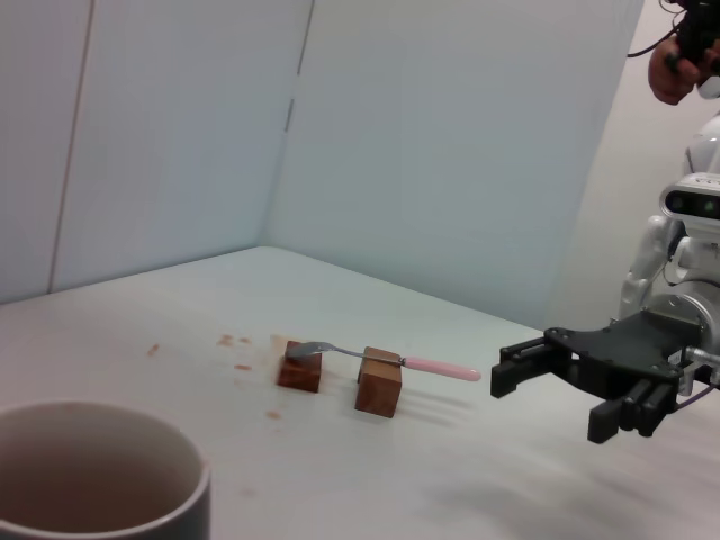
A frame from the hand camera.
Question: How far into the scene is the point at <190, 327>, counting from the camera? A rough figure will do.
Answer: approximately 58 cm

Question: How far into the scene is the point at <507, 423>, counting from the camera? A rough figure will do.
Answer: approximately 54 cm

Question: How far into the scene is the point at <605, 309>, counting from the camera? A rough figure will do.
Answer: approximately 245 cm

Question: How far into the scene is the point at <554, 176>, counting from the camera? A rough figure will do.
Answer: approximately 84 cm

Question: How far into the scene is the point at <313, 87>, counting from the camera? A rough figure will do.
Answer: approximately 90 cm

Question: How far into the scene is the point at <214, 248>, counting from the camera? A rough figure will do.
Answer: approximately 83 cm

